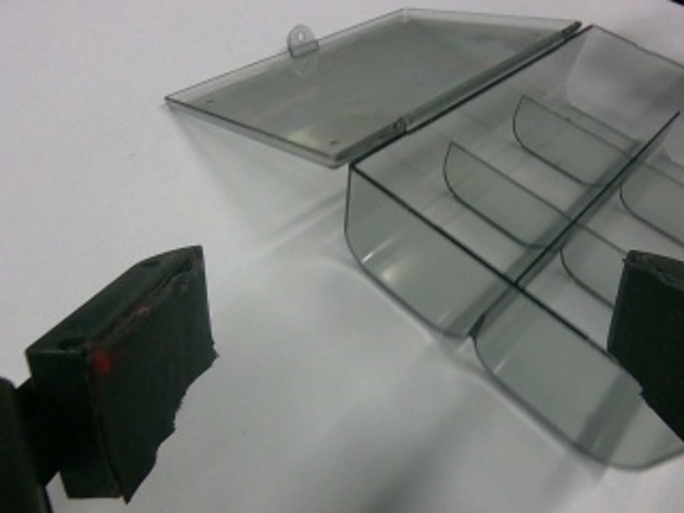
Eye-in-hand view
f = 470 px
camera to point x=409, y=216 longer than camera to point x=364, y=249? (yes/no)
no
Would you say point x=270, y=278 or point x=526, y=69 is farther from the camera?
Point x=526, y=69 is further away.
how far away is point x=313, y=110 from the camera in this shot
Approximately 24.5 cm.
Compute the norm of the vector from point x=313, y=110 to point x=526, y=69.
About 10.7 cm apart.
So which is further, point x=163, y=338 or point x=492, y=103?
Looks like point x=492, y=103.
